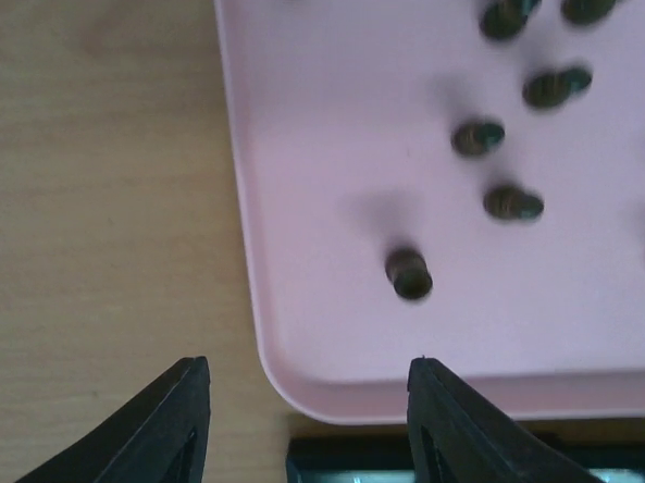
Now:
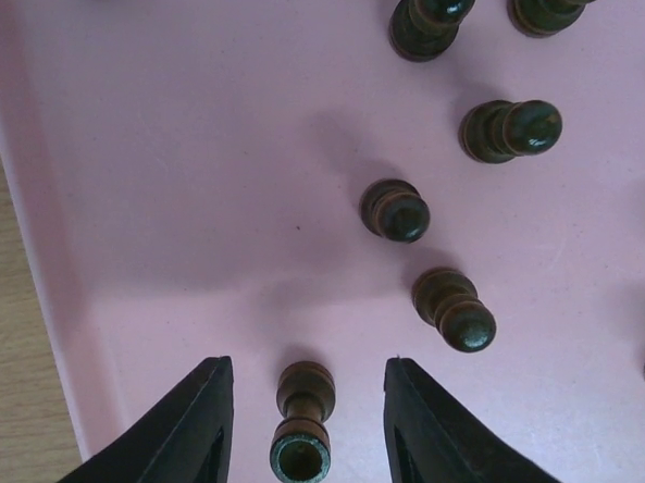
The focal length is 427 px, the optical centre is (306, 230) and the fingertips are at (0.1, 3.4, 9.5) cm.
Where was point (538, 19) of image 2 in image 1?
[580, 18]
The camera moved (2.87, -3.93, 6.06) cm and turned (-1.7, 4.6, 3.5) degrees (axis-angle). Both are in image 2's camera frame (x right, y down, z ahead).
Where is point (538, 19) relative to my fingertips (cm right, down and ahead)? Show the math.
Match in image 1: (580, 18)
Lens distortion: small, but the shift is too small to rely on once the turn is undone
Depth by eye: about 9.8 cm
Right of the camera = (x - centre x) * depth / focal length = (538 - 306) * 9.8 / 427 = 5.3 cm
Down from the camera = (y - centre y) * depth / focal length = (19 - 230) * 9.8 / 427 = -4.8 cm
From the fingertips = (right, down, depth) - fingertips = (5.3, -4.8, 9.8) - (0.1, 3.4, 9.5) = (5.2, -8.2, 0.3) cm
Between the fingers? no
